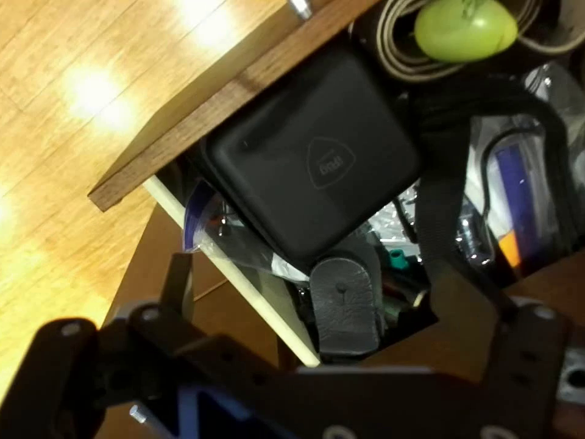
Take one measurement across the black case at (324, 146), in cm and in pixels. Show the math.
Actual size ≈ 11.8 cm
Endpoints: (244, 214), (385, 97)
Size in pixels = √((385 - 244)² + (214 - 97)²) = 183 px
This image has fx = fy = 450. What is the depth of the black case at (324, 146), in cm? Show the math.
Depth = focal length · actual size / size in pixels = 450 · 11.8 / 183 = 29.0 cm
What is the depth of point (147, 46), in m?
1.144
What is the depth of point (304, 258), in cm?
31.1
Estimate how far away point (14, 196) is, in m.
1.383
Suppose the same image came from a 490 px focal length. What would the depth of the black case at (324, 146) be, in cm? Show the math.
Depth = focal length · actual size / size in pixels = 490 · 11.8 / 183 = 31.6 cm
